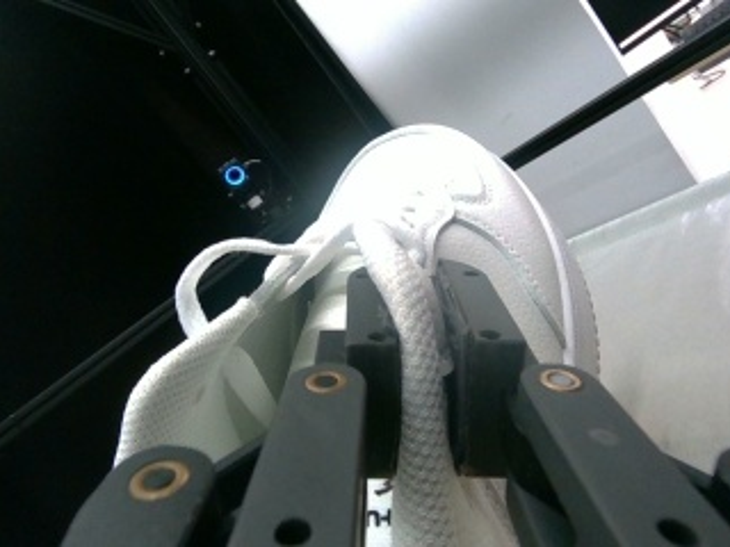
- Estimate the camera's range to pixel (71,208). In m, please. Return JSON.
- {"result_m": 1.21}
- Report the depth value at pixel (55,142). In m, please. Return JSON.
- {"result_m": 1.23}
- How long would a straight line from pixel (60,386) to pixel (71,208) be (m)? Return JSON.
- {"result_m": 0.43}
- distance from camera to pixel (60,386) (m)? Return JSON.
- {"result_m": 1.07}
